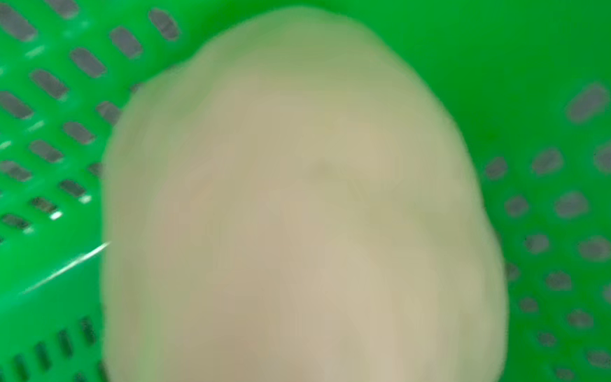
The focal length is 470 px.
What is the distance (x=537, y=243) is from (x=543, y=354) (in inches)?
1.02

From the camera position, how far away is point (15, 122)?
0.260 feet

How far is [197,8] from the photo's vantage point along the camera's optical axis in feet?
0.23

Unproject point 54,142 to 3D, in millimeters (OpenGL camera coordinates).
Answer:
(-43, 7, -86)

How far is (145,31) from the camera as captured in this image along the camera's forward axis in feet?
0.23

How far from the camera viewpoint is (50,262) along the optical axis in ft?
0.37

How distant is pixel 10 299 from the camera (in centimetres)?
11.3

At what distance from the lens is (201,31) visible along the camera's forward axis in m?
0.07

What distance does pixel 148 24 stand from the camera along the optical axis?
71 millimetres

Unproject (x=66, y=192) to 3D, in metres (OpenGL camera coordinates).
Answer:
(-0.048, -0.001, -0.099)

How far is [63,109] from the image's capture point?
80 mm

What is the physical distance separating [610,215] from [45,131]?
93 mm

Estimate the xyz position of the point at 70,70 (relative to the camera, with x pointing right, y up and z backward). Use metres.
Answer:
(-0.034, 0.016, -0.074)

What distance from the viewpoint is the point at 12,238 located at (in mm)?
104
